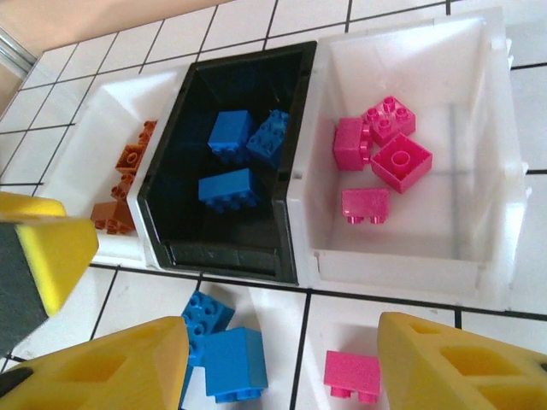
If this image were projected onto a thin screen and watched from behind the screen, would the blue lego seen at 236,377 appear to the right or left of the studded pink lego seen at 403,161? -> Right
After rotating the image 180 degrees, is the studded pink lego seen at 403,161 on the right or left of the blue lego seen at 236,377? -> Left
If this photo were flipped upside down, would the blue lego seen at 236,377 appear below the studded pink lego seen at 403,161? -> No
